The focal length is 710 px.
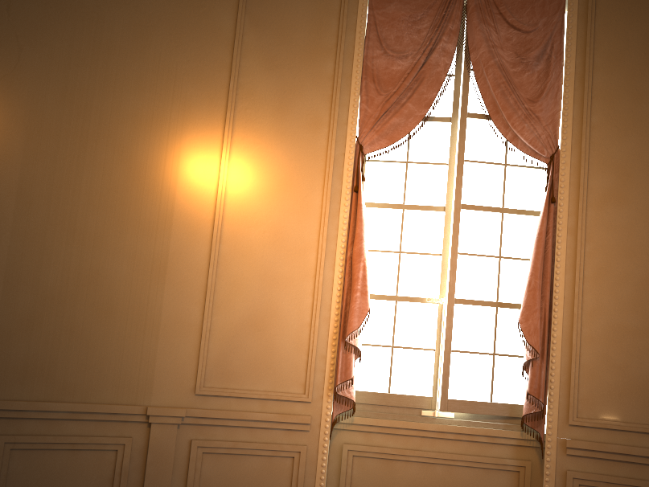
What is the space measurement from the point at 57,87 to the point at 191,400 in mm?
1948

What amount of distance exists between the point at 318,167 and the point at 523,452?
224cm

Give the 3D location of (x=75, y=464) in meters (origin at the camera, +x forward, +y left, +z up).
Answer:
(4.03, 1.37, -1.23)

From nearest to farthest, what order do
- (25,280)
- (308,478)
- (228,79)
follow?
(25,280)
(308,478)
(228,79)

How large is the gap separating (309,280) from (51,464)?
1.78 meters

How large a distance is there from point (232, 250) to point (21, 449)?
1592mm

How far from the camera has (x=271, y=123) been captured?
15.2 ft

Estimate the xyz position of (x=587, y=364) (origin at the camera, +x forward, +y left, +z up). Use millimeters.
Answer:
(4096, -1559, -717)

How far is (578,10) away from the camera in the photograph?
453cm

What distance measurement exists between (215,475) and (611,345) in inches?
97.1

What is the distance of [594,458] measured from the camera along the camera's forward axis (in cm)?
398

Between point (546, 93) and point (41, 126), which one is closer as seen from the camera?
point (41, 126)

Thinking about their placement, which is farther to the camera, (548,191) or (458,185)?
(458,185)

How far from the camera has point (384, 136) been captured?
4.67 m

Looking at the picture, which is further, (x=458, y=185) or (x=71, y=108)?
(x=458, y=185)

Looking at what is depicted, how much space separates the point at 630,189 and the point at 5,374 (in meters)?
3.68

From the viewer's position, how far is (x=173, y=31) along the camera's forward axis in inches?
179

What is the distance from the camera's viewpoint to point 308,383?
14.4ft

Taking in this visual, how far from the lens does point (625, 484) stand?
12.6 feet

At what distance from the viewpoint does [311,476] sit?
431 centimetres

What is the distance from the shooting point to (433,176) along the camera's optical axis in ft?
15.7

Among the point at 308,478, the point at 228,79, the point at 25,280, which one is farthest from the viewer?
the point at 228,79

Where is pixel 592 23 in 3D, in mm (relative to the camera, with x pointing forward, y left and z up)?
(4458, -1695, 1394)
